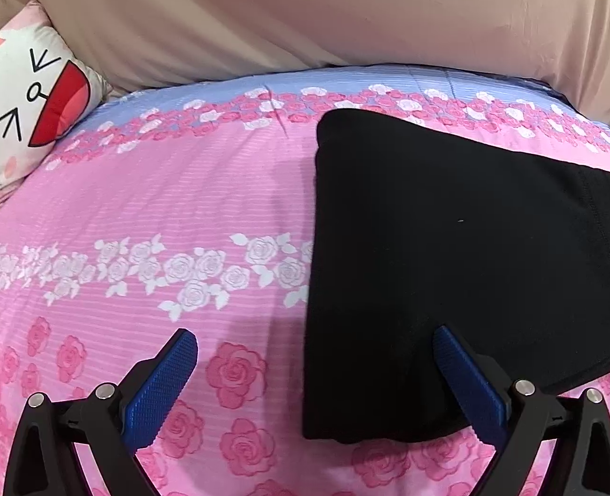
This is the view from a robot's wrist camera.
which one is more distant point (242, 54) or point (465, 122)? point (242, 54)
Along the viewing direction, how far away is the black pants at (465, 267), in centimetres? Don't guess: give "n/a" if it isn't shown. 13.7
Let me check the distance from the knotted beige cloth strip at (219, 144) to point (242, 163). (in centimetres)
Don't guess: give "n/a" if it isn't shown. n/a
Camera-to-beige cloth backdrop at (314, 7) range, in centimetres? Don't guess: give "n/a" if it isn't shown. 31.0
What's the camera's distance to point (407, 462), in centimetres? 11.2
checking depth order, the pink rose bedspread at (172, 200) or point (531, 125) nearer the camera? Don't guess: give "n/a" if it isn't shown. pink rose bedspread at (172, 200)
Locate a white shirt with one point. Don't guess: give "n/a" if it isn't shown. n/a
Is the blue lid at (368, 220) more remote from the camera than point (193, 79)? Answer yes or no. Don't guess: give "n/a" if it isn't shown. n/a
